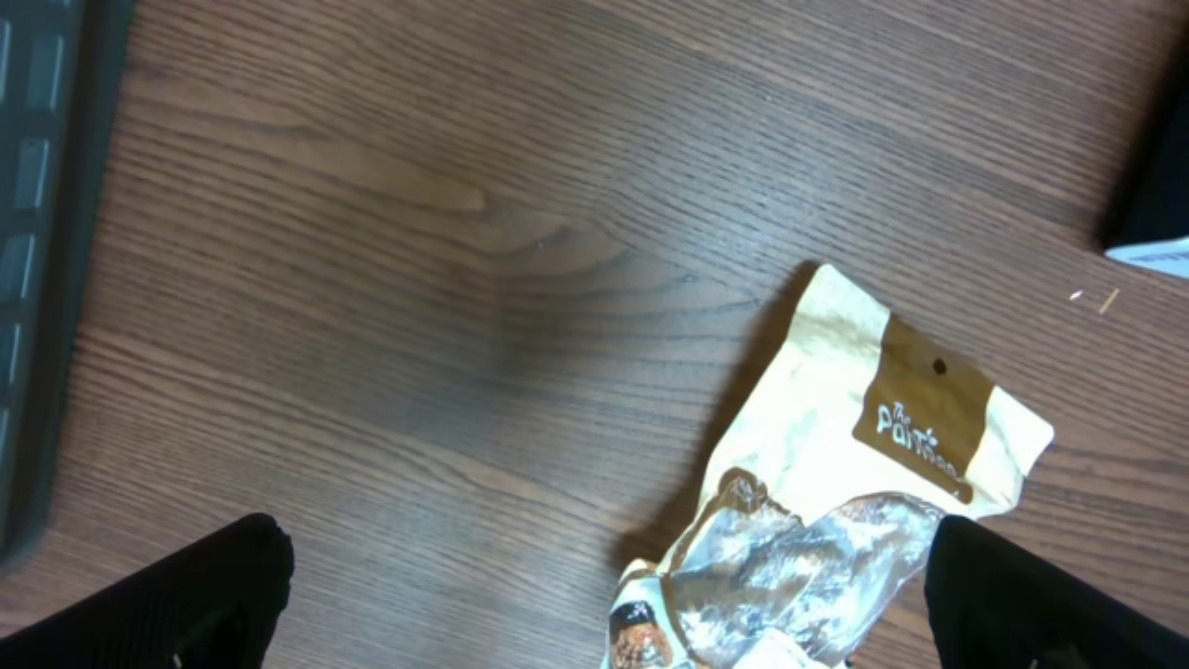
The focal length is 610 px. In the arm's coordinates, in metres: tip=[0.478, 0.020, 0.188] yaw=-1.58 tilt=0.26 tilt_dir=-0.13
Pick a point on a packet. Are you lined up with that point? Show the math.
Packet: at (877, 443)
Going straight down, the gripper lands at: (582, 328)
Offset right in the image ≈ 0.130 m
Offset up in the image ≈ -0.046 m
Image right, in the arm's axes = (cos(yaw), sin(yaw)) = (cos(-1.58), sin(-1.58)) = (-0.009, -1.000)
Image up, in the arm's axes = (-sin(yaw), cos(yaw)) = (1.000, -0.009)
Move = offset right * image right + offset up * image up = 0.130 * (-0.009, -1.000) + (-0.046) * (1.000, -0.009) = (-0.047, -0.130) m
Goal = tip + move = (0.478, 0.020) + (-0.047, -0.130) = (0.431, -0.110) m
Distance to move = sqrt((-0.047)^2 + (-0.130)^2) = 0.138 m
Lined up (within 0.02 m)? 0.138 >= 0.02, so no
